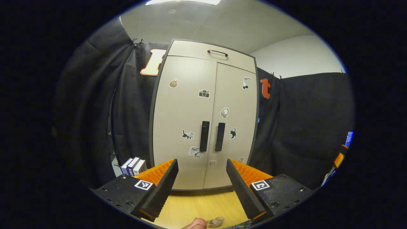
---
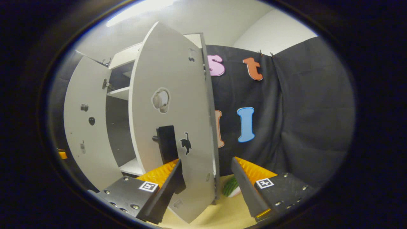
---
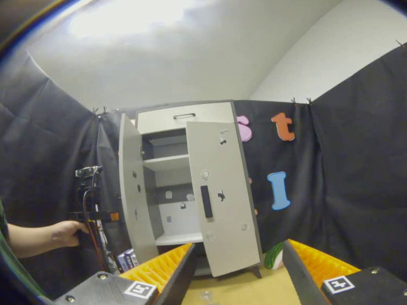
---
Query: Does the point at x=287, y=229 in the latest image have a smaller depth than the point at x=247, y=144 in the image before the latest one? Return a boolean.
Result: False
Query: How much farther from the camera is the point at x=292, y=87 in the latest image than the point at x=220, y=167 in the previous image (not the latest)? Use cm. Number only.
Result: 101.9
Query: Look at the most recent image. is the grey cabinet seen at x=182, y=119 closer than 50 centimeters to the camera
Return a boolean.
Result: False
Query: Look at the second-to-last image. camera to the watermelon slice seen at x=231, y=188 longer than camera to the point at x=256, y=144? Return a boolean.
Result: False
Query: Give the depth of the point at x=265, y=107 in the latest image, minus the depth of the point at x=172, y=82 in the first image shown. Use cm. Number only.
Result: 95.3
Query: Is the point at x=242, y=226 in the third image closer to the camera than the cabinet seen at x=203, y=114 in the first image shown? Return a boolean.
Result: False
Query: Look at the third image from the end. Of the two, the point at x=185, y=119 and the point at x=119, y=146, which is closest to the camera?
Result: point at x=185, y=119
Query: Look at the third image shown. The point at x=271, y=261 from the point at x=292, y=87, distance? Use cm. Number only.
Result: 202.5
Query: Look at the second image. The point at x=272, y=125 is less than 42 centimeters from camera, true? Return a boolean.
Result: False
